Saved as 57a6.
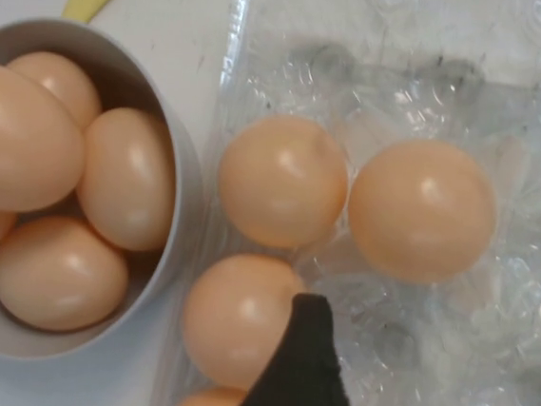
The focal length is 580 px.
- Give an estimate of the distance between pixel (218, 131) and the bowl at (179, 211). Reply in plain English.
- Around 2.2 inches, point to point.
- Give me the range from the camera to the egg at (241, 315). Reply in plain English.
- Roughly 7.2 inches.
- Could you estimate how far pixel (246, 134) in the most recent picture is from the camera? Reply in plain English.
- Maybe 7.6 inches.
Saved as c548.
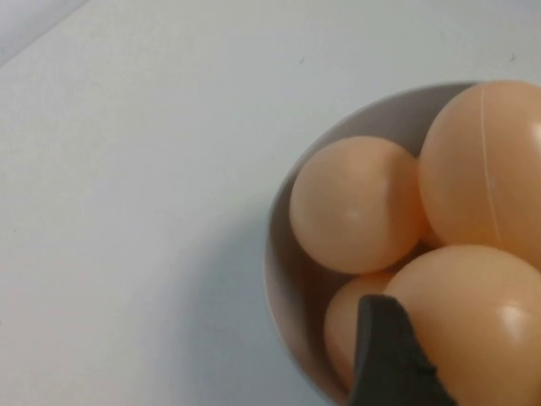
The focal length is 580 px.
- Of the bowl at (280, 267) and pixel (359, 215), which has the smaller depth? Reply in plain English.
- The nearer one is pixel (359, 215).
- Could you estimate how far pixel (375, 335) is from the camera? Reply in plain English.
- Estimated at 3.6 inches.
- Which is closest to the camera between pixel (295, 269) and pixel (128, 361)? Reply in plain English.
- Should be pixel (295, 269).
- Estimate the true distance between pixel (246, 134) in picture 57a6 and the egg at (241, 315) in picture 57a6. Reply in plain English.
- The distance is about 2.3 inches.
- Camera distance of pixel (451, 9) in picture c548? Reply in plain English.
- The camera is 11.0 inches from pixel (451, 9) in picture c548.
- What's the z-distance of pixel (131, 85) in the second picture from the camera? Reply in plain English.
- About 12.5 inches from the camera.
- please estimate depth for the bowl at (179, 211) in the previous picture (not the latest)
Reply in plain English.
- The depth is 7.4 inches.
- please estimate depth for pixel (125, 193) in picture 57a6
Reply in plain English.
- Close to 7.7 inches.
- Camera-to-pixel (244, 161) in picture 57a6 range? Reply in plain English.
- I'd say 7.3 inches.
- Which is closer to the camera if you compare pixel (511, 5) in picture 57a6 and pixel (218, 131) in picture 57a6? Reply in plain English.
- Pixel (511, 5) in picture 57a6.
